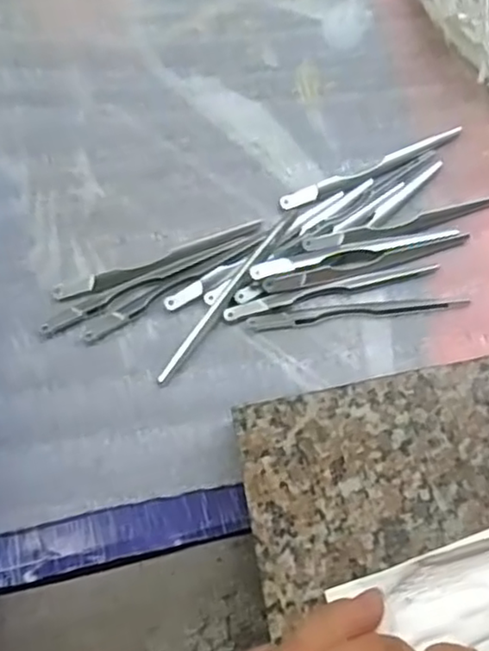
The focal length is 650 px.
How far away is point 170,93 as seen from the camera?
1.154 ft

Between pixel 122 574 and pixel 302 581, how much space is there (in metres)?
0.08

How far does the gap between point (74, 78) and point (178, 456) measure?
0.21m

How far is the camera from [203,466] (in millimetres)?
279

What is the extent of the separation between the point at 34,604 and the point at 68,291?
134 millimetres

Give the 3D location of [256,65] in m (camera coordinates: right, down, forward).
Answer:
(0.007, -0.144, 0.357)

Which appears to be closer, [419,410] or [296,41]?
[419,410]

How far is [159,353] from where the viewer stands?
0.30 metres

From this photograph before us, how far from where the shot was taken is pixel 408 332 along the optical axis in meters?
0.30

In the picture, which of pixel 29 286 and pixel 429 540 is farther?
pixel 29 286

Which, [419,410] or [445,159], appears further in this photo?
[445,159]

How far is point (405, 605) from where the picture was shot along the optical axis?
0.23m

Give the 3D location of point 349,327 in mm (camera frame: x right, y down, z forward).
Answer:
(49, 1, 300)

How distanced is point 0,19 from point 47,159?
0.274ft

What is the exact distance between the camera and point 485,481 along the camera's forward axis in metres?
0.24

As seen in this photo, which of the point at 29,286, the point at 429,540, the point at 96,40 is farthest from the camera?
the point at 96,40

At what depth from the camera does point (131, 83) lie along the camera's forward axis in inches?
13.91

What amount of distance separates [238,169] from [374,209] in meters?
0.07

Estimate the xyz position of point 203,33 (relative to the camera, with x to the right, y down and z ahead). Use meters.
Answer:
(-0.023, -0.165, 0.365)

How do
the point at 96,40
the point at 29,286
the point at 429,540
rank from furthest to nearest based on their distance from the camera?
the point at 96,40
the point at 29,286
the point at 429,540

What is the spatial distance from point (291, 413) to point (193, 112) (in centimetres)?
18.0

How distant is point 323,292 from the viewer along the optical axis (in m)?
0.30

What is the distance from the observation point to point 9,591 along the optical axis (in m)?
0.27
